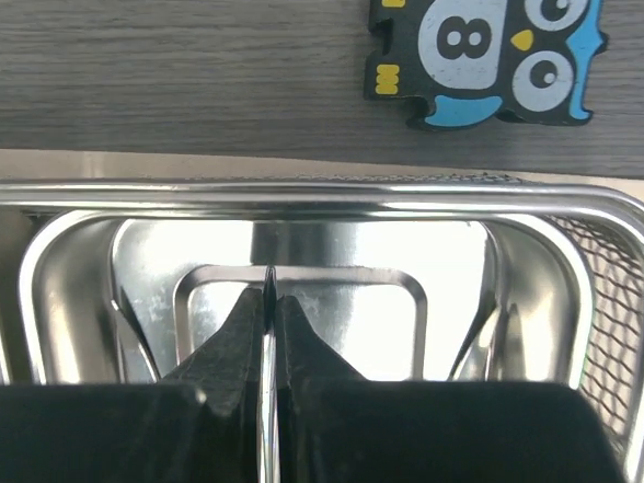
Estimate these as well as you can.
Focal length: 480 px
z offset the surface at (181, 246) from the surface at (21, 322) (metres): 0.04
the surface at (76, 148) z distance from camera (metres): 0.17
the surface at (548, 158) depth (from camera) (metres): 0.17
